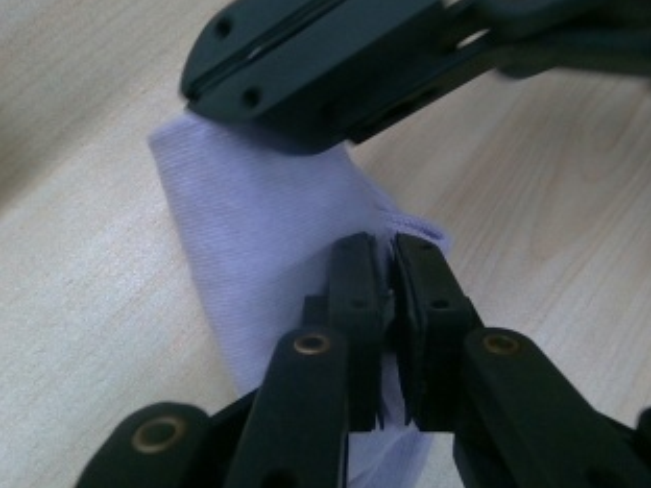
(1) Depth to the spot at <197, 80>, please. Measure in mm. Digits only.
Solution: 67
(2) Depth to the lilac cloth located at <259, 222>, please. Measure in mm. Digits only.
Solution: 92
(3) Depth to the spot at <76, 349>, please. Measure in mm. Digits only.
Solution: 109
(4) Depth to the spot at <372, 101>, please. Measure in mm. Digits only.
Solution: 66
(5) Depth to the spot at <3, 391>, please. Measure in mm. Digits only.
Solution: 104
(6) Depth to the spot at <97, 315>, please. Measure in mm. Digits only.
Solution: 112
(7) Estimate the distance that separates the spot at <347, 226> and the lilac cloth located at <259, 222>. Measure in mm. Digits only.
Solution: 18
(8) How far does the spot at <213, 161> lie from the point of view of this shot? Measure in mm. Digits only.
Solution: 81
